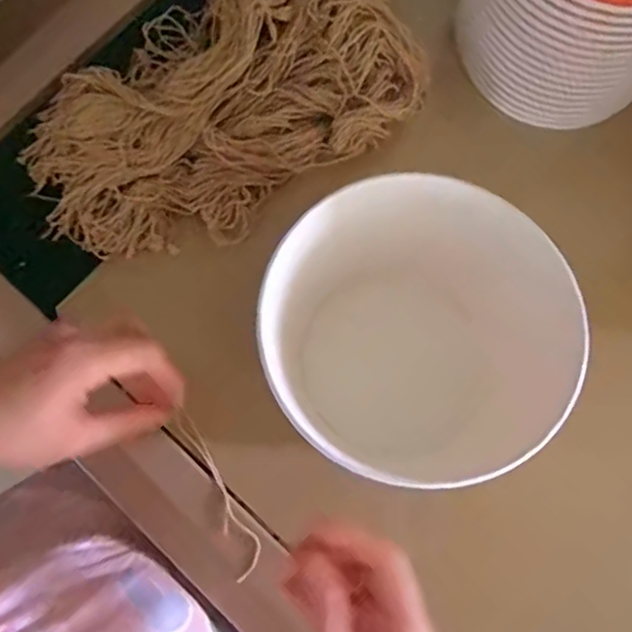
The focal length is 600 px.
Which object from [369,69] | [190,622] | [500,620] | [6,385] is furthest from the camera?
[500,620]

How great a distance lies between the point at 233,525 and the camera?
407mm

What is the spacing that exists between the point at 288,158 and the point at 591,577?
1.428 feet

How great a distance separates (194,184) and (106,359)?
18.5cm

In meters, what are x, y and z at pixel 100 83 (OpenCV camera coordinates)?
(-0.155, -0.167, 0.434)

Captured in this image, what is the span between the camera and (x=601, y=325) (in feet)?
1.923

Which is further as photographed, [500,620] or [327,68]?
[500,620]

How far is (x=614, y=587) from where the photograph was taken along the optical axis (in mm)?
509

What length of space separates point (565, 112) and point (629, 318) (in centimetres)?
21.5

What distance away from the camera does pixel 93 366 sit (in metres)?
0.304

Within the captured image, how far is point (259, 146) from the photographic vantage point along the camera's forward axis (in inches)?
17.22

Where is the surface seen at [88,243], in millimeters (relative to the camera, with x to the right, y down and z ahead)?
(-171, -55, 456)

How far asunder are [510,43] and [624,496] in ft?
1.286

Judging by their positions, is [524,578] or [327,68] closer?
[327,68]

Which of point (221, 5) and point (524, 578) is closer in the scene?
point (221, 5)

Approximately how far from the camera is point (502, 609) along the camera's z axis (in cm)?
54.1

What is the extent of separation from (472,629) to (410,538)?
0.093m

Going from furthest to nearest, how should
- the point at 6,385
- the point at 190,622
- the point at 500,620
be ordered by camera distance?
the point at 500,620 > the point at 190,622 > the point at 6,385

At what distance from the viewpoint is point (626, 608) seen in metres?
0.497

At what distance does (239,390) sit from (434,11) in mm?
386

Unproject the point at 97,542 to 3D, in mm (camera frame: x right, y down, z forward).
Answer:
(-148, 153, 409)

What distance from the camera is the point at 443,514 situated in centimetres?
59.1

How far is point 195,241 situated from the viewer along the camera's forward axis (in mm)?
456
